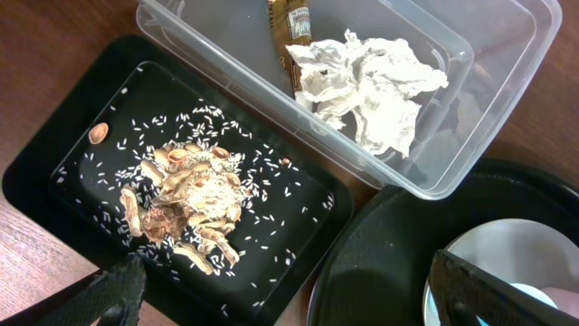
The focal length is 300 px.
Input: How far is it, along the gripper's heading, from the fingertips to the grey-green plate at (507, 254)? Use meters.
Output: about 0.168 m
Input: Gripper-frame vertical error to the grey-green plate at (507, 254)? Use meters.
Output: 0.152 m down
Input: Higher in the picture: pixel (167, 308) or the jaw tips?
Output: the jaw tips
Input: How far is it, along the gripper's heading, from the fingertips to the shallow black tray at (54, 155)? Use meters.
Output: about 0.186 m
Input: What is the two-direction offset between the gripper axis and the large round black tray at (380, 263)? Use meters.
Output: 0.095 m right and 0.156 m down
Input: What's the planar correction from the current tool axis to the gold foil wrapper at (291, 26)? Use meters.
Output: 0.002 m right and 0.067 m up
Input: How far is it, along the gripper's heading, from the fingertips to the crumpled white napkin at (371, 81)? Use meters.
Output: about 0.221 m
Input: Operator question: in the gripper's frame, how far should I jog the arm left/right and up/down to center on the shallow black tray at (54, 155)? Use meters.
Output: 0.228 m left and 0.044 m down
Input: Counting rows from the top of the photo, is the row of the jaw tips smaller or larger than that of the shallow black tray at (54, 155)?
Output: larger
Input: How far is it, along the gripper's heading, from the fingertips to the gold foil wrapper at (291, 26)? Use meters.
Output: about 0.245 m
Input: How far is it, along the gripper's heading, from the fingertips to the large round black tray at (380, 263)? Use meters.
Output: about 0.160 m
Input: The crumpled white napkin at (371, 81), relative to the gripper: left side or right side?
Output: right
